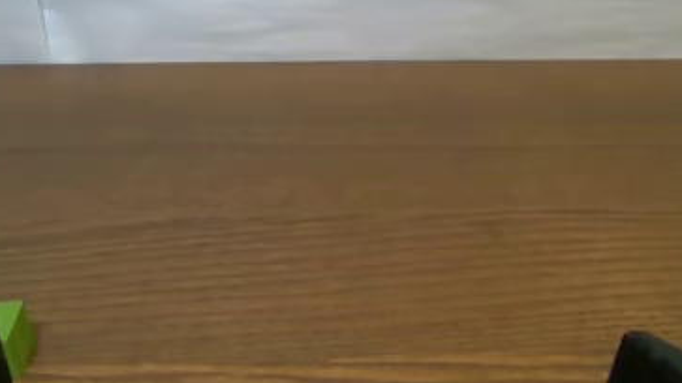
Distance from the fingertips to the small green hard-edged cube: twenty-five centimetres.
